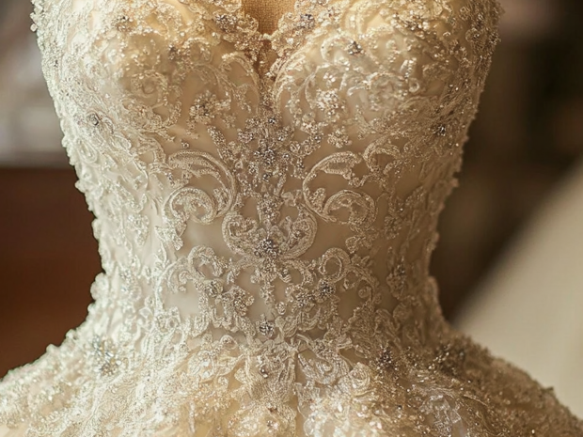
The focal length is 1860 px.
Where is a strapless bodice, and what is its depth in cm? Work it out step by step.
Pixel: (265, 151)
Edges: (72, 159), (463, 140)
Span in pixels = sqrt((463 - 72)**2 + (159 - 140)**2) = 391 px
Real span ~ 25.5 cm
Distance from the camera = focal length * real span / span in pixels = 1860 * 25.5 / 391 = 121.3 cm
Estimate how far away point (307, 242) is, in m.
1.219
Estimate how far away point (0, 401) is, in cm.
128.3
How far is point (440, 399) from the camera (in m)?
1.217
